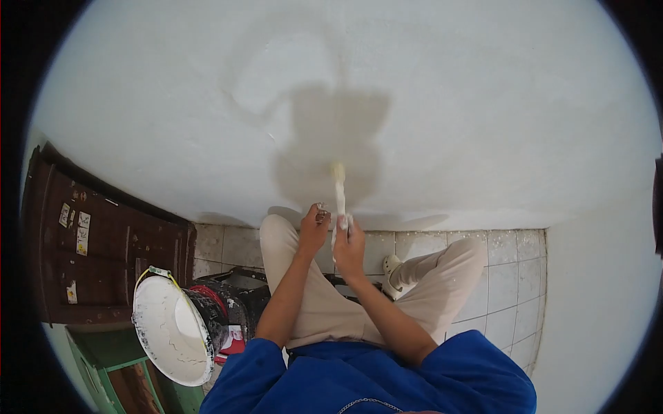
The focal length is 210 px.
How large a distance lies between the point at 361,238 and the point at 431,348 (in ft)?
0.846

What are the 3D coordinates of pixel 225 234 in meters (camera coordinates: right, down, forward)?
(-0.662, 0.160, 1.024)

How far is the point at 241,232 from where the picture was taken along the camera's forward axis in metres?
1.034

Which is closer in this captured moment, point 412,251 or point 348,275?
point 348,275

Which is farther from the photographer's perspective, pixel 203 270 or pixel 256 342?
pixel 203 270

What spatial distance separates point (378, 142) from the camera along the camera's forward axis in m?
0.312

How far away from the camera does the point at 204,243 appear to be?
1003mm

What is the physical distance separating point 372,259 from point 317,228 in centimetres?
60.4

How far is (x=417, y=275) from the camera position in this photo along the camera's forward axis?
703 mm

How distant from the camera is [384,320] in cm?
34.7

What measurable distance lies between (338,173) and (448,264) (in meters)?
0.367

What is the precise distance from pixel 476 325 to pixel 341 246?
3.712 ft

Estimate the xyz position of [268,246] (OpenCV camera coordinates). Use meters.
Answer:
(-0.204, 0.109, 0.523)

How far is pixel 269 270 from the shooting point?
1.644 ft

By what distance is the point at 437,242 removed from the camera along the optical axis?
3.534 feet

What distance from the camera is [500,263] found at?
3.470 ft

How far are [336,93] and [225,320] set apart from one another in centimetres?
63.5

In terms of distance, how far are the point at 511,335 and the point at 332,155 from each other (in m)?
1.583

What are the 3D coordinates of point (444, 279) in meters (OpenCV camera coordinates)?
(0.245, 0.186, 0.469)

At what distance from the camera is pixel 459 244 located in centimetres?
52.5
